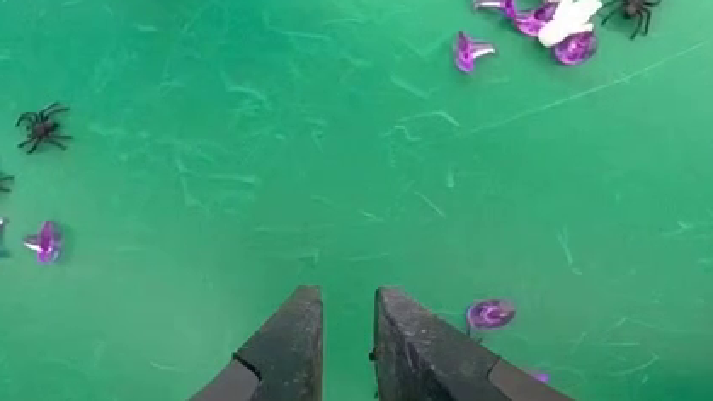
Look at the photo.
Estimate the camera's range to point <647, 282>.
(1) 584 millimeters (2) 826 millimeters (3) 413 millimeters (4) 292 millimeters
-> 4
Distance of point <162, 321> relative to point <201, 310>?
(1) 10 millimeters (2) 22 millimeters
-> 2
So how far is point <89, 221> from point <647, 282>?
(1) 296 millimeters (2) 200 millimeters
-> 1
